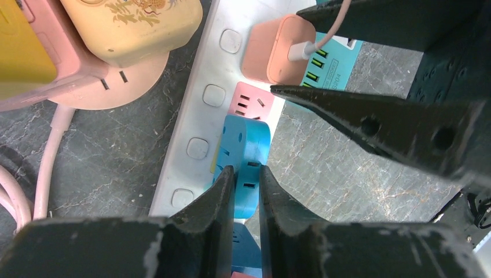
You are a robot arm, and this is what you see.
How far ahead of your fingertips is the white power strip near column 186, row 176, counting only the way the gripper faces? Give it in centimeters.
2.1 centimeters
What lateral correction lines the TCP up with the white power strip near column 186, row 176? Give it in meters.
left by 0.046 meters
